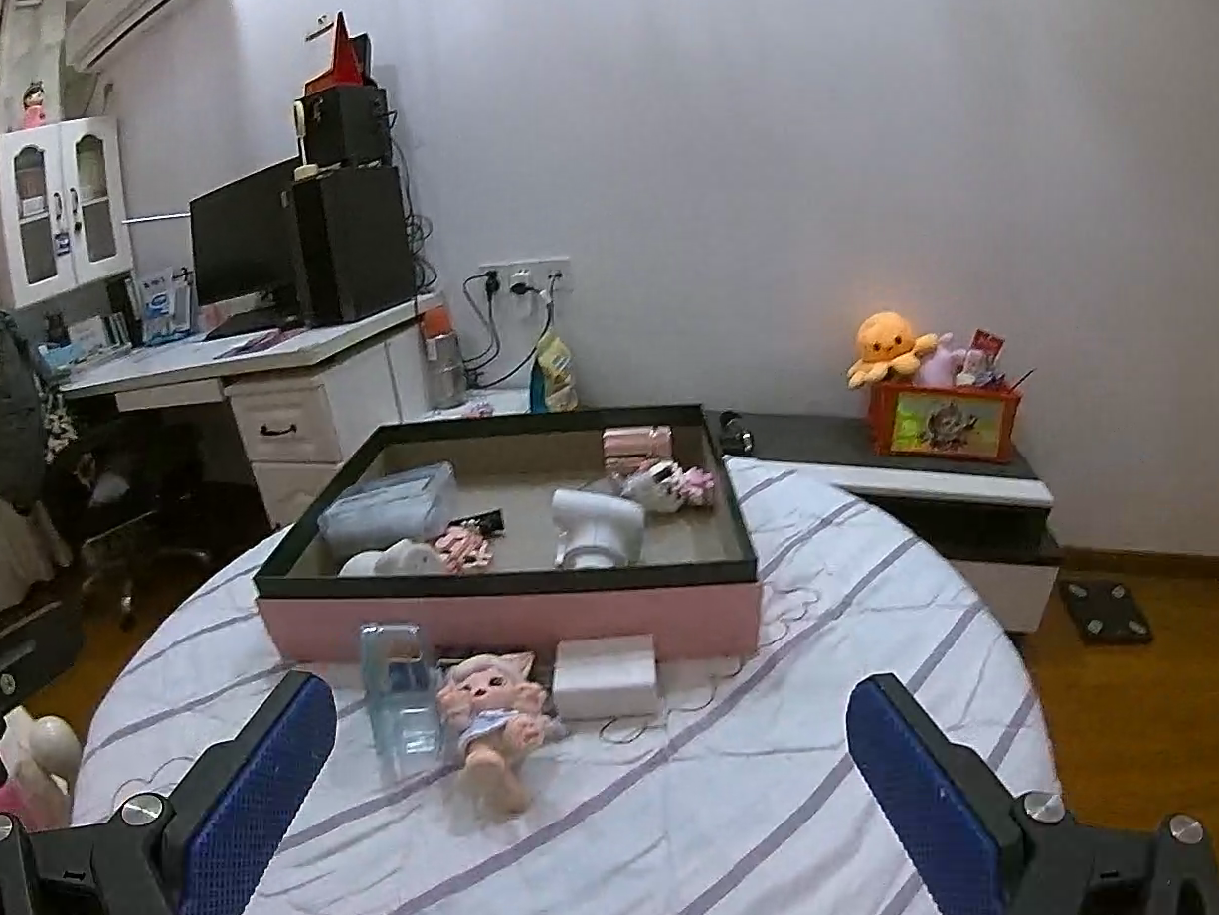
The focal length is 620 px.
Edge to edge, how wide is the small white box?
Roughly 0.051 meters
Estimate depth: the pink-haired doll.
Roughly 0.253 meters
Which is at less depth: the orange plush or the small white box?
The small white box
